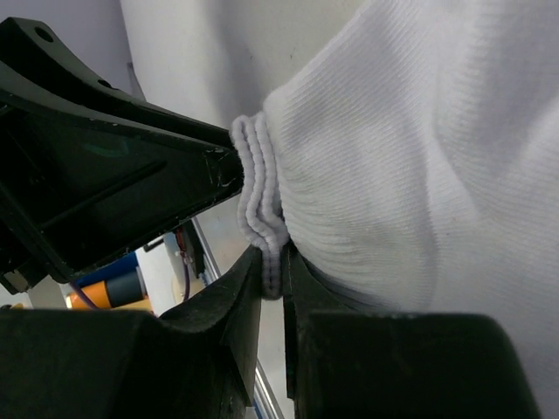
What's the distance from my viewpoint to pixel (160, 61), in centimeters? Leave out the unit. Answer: 32.0
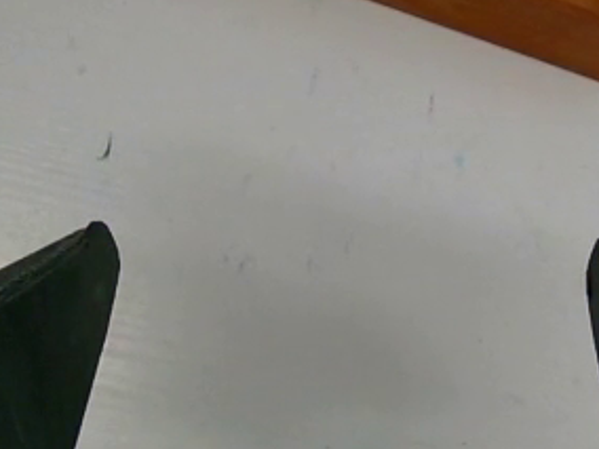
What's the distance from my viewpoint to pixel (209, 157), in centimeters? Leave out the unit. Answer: 38.9
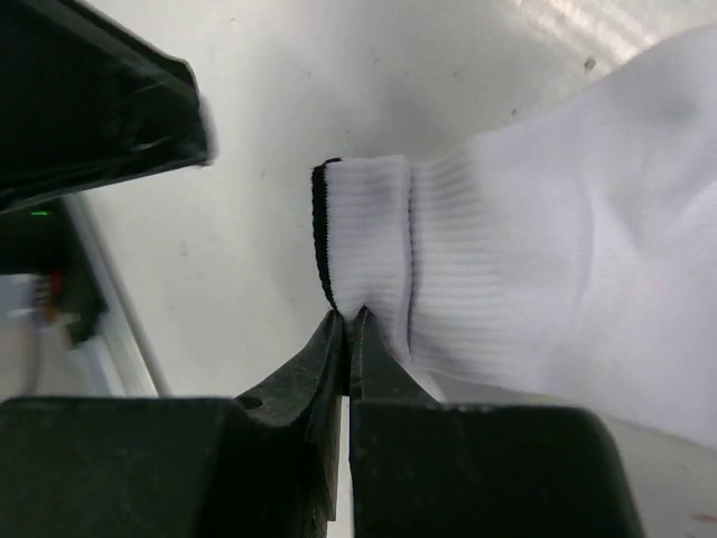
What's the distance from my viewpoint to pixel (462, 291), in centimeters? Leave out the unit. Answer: 13.4
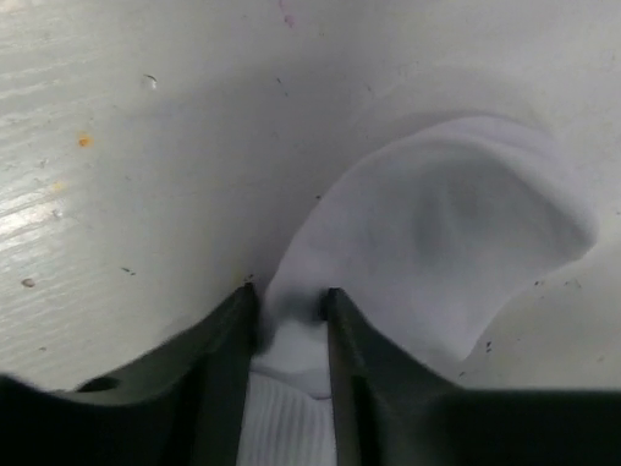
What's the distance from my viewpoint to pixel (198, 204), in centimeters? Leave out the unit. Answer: 13.3
